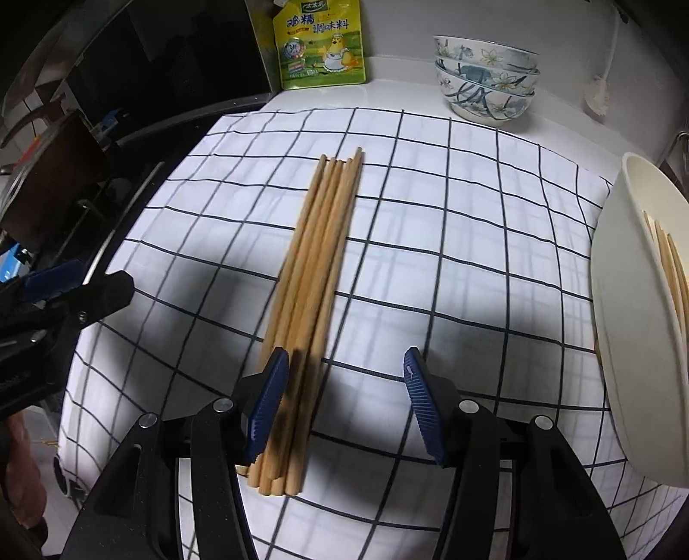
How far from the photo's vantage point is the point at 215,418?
66 mm

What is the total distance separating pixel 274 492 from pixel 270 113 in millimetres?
339

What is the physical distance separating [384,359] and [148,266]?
0.636ft

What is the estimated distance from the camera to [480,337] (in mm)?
132

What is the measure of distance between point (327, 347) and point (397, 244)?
0.076 meters

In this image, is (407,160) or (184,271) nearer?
(184,271)

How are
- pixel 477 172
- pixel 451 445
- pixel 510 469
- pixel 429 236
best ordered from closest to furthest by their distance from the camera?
pixel 451 445
pixel 510 469
pixel 429 236
pixel 477 172

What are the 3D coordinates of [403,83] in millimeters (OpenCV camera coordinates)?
(82, -299, 282)

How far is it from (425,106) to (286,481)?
0.367 m

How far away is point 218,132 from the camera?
0.239m

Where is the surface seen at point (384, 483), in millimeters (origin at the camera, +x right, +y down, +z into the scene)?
(19, 93, 105)

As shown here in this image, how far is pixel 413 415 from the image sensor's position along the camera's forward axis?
119mm

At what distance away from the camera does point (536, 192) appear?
0.567ft

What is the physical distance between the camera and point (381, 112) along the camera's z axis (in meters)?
0.212

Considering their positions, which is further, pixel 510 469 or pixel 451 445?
pixel 510 469

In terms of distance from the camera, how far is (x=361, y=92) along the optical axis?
27.2 centimetres

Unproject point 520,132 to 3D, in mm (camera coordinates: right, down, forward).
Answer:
(209, -193, 220)

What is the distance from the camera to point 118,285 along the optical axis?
0.302ft

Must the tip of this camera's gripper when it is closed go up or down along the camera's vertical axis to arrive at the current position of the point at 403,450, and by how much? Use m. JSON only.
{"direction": "down", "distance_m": 0.041}

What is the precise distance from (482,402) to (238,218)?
8.02 inches

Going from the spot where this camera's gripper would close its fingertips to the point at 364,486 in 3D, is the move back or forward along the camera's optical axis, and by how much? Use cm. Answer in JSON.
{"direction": "back", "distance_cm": 2.4}

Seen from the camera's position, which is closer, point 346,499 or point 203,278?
point 346,499

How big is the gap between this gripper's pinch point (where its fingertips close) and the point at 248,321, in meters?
0.065

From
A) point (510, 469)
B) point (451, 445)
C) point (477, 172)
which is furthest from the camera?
point (477, 172)

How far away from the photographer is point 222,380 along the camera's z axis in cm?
13.6

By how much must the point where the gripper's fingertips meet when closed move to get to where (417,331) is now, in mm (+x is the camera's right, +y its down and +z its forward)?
(37, -16, 8)

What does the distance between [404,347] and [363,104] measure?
27.9cm
